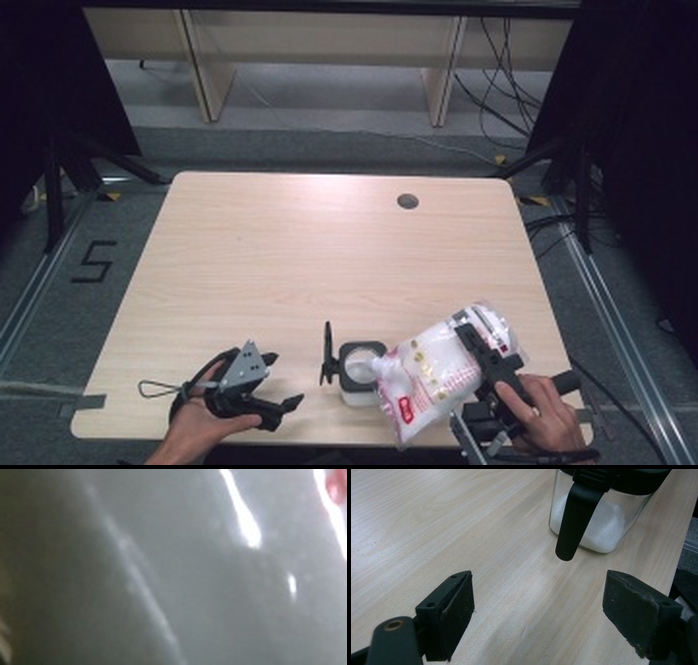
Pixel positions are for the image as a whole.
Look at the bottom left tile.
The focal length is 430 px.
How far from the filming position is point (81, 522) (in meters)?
0.05

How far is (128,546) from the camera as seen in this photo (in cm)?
5.1

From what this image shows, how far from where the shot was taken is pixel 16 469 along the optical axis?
48mm

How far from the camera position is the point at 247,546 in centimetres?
5.3

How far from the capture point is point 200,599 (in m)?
0.05

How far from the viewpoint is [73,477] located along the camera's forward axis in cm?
4.8

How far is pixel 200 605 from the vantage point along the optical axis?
0.178ft

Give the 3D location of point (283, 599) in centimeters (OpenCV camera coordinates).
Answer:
(1.4, 0.4, 5.5)

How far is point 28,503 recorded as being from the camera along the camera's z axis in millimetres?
50

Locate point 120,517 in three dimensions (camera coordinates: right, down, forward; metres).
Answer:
(-0.006, -0.006, 0.050)

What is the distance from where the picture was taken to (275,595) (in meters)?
0.06

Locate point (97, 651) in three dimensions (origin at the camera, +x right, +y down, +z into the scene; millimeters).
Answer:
(-10, 11, 55)
